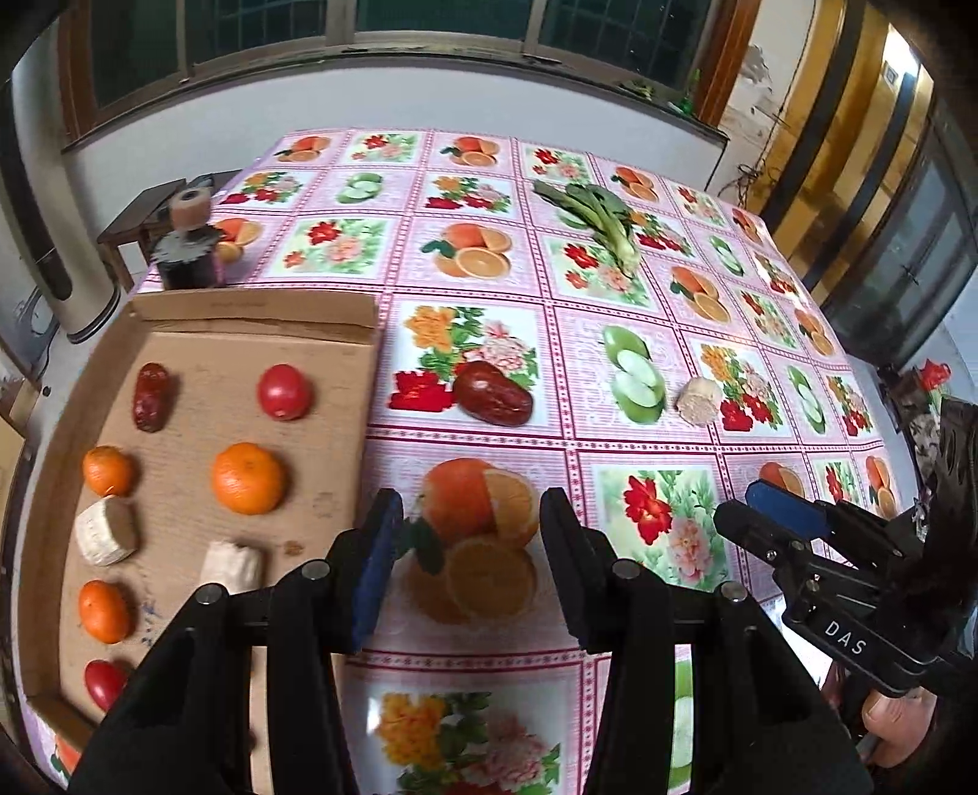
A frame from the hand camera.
The wrinkled dark red date at pixel (483, 393), length end to end? [centimetres] Tell me briefly. -> Probably 4.7 centimeters.
Before I do anything, I need to know how wide the wrinkled dark red date at pixel (483, 393) is. [centimetres] Tell me briefly. -> Approximately 2.8 centimeters.
Depth of the cardboard box at pixel (215, 340) from the viewer? [centimetres] Tell me briefly. -> Approximately 22.1 centimeters.
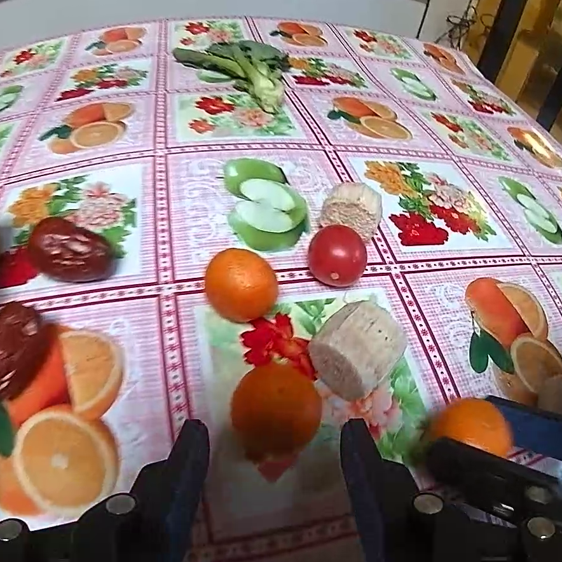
Before I do anything, I need to know how wide the smooth orange at pixel (241, 287) is. [centimetres] Tell me briefly. -> Approximately 3.1 centimeters.
Depth of the red tomato at pixel (337, 252) from the viewer? [centimetres] Tell me briefly. -> Approximately 18.1 centimeters.
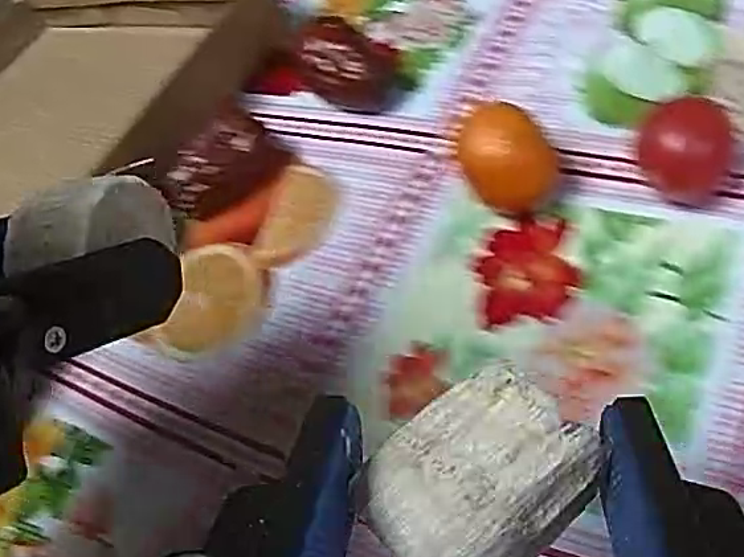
Depth of the red tomato from the viewer? [centimetres] Tell me briefly. -> Approximately 21.8 centimeters.
